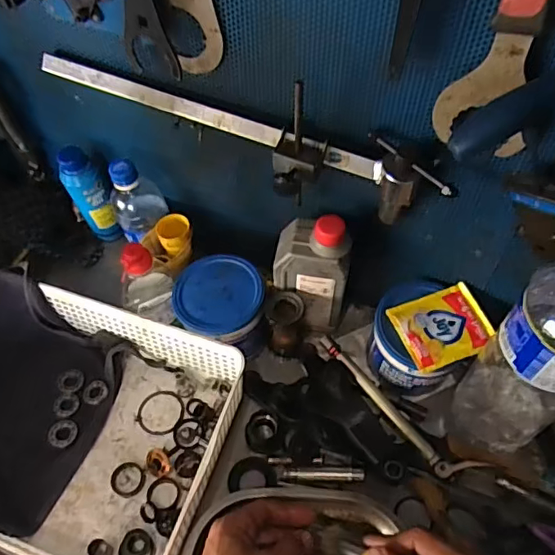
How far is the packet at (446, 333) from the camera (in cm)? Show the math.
Endpoints: (402, 344), (483, 312)
Real size ≈ 9.3 cm
Size in the image = √((483 − 402)² + (344 − 312)²) = 87 px
Focal length ≈ 530 px
Distance from the camera = focal length × real size ÷ size in the image = 530 × 9.3 ÷ 87 = 56.7 cm
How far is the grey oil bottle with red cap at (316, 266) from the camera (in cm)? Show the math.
Endpoints: (334, 214), (313, 331)
Real size ≈ 13.4 cm
Size in the image = √((334 − 313)² + (331 − 214)²) = 119 px
Distance from the camera = focal length × real size ÷ size in the image = 530 × 13.4 ÷ 119 = 59.7 cm
